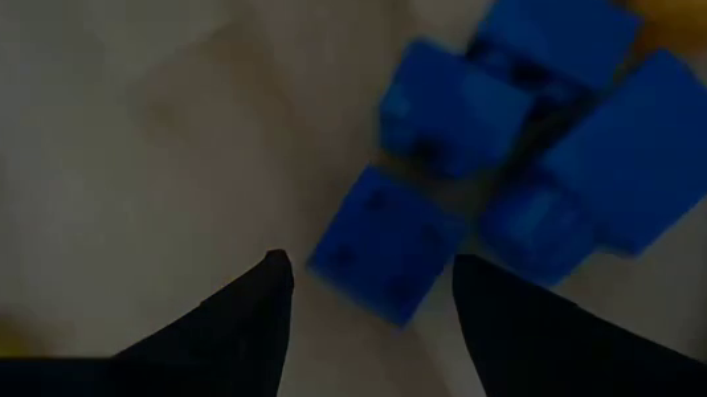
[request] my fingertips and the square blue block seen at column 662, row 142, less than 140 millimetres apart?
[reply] Yes.
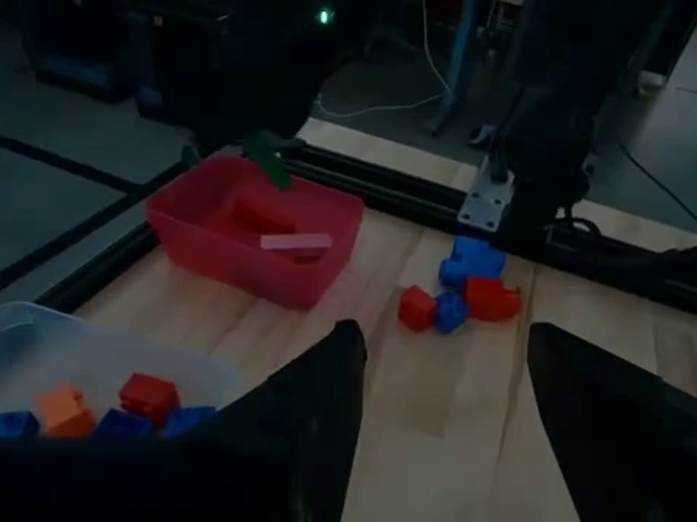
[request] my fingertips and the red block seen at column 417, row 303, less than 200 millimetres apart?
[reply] No.
